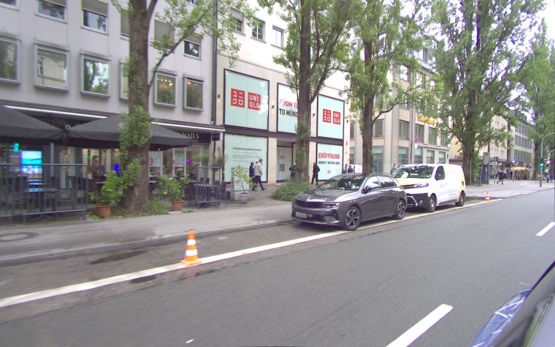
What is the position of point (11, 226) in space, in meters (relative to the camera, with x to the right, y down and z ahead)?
(-5.99, 1.24, 6.55)

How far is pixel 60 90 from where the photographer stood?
1333 cm

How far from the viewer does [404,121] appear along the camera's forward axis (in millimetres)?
35325

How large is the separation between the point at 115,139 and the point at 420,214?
10.6 m

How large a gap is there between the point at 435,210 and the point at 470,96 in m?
23.3

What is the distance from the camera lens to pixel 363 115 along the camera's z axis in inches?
745

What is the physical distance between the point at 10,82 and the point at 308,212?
540 inches

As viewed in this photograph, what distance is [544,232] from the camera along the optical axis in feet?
23.6

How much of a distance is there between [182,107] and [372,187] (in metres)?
12.9

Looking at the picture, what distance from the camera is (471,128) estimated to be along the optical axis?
94.3 ft

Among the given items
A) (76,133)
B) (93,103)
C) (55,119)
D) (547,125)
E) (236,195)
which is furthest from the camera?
(547,125)

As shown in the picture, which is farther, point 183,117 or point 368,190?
point 183,117

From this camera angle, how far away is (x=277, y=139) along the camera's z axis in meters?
22.0

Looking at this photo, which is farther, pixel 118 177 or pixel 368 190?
pixel 118 177

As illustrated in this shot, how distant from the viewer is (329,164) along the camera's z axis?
2588 cm

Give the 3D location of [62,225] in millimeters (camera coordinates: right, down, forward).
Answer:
(-5034, 1269, 6829)

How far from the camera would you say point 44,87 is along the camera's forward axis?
42.2 feet

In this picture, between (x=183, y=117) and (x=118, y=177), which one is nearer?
(x=118, y=177)

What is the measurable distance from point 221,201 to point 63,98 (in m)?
9.14

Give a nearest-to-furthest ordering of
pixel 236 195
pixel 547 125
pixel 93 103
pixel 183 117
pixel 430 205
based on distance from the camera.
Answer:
1. pixel 430 205
2. pixel 236 195
3. pixel 93 103
4. pixel 183 117
5. pixel 547 125

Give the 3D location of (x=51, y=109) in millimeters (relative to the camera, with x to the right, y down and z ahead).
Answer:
(-9368, -2471, 12117)

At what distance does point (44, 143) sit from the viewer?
1120 centimetres

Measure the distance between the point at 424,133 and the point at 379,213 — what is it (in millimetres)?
35822
